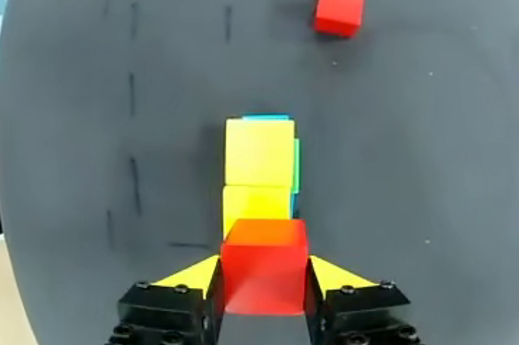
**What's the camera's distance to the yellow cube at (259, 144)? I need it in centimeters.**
The yellow cube at (259, 144) sits about 13.2 centimeters away.

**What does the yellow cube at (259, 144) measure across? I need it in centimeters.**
It's about 3.0 centimeters across.

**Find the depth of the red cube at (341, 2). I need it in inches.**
Looks like 7.2 inches.

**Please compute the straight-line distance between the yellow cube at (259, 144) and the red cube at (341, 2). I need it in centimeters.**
The distance is about 12.3 centimeters.

